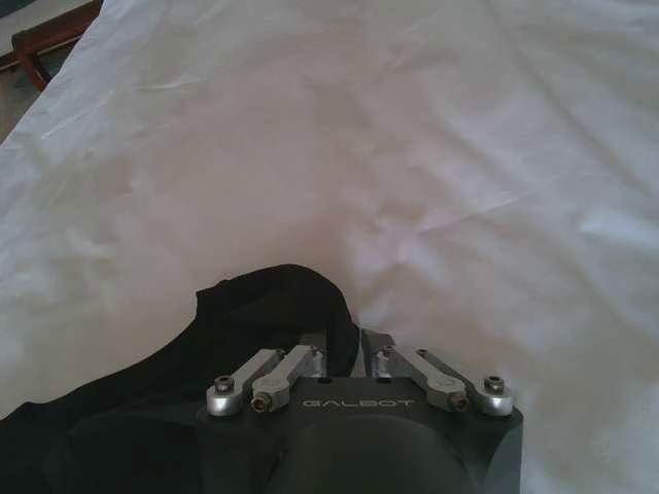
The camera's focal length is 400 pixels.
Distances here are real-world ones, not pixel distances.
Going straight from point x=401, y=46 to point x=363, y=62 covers 4.1 centimeters.
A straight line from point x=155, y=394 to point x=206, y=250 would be 12.8 centimeters long.
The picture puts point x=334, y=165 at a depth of 36.0 centimeters.
